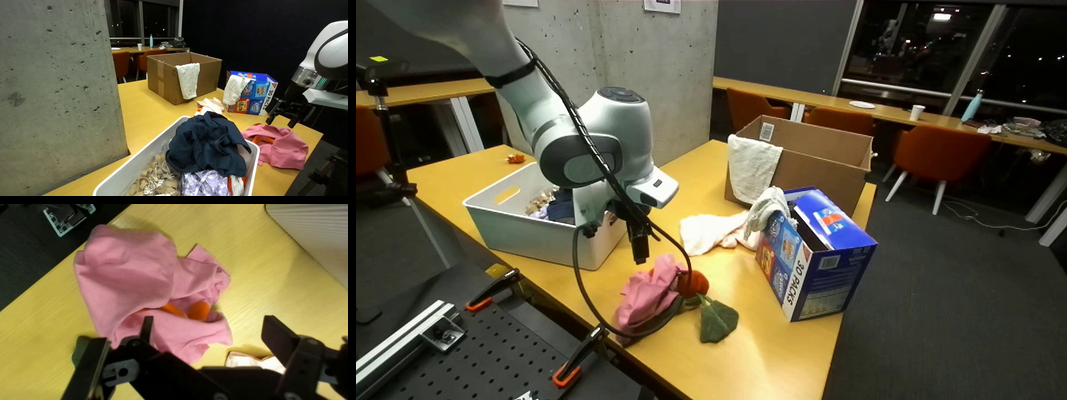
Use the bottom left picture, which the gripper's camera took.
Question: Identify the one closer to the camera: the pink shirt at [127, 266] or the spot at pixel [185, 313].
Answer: The pink shirt at [127, 266], it seems.

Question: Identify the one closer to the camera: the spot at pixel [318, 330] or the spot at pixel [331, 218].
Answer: The spot at pixel [331, 218], it seems.

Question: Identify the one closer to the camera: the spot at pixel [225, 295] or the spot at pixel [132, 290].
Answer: The spot at pixel [132, 290], it seems.

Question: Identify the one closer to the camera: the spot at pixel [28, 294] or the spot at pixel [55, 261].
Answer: The spot at pixel [28, 294], it seems.

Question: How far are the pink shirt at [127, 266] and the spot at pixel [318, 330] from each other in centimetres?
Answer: I'd say 40.0 cm.

